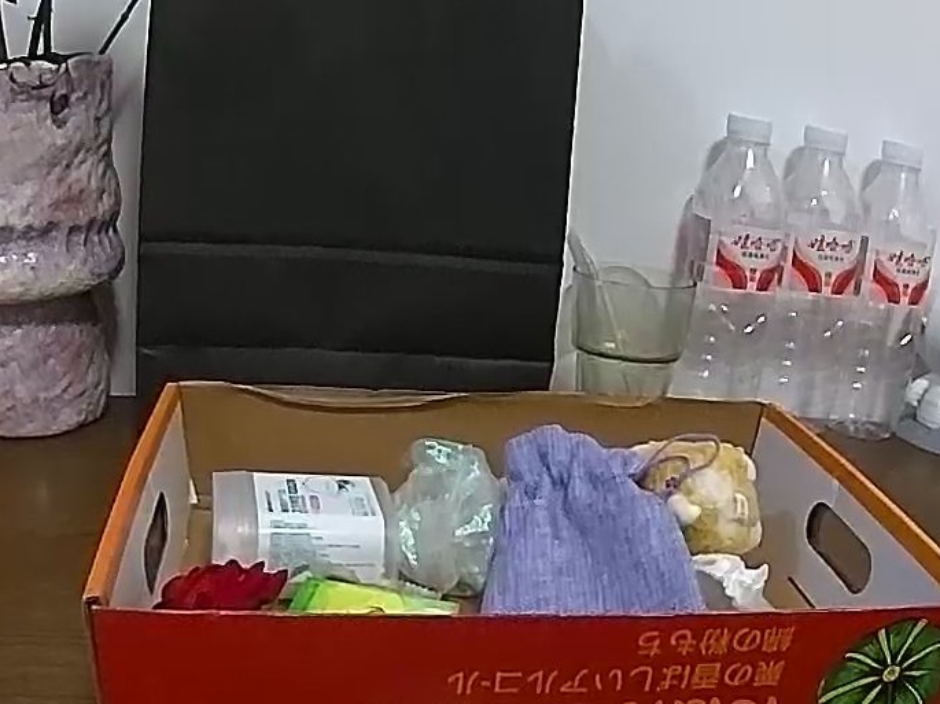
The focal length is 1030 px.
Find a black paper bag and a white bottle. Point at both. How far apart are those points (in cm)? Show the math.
Black paper bag: pixel (356, 161), depth ≈ 57.4 cm
White bottle: pixel (302, 516), depth ≈ 44.8 cm
Offset across the image ≈ 20.6 cm
Depth offset = 57.4 - 44.8 = 12.6 cm
Straight-line distance = sqrt(offset across the image^2 + depth offset^2) = sqrt(20.6^2 + 12.6^2) = 24.1 cm
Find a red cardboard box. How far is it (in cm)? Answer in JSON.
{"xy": [522, 703], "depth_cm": 34.4}
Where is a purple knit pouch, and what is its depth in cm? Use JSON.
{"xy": [583, 529], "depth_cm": 44.0}
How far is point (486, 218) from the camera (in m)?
0.59
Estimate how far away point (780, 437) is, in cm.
53.2
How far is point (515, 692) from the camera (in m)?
0.34
